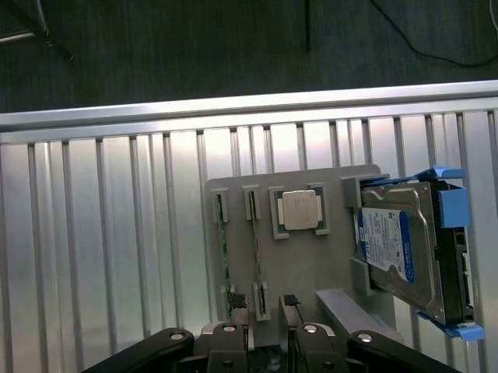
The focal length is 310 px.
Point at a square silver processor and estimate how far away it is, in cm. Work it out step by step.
Position in the image: (299, 209)
Edges: (298, 190), (302, 228)
Size in the image = √((302 - 298)² + (228 - 190)²) = 38 px
True size ≈ 4.3 cm
Depth = focal length × true size / size in the image = 310 × 4.3 / 38 = 35.1 cm
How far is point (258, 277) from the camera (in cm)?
34.6
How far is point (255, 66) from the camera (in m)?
1.229
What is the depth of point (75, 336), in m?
0.352
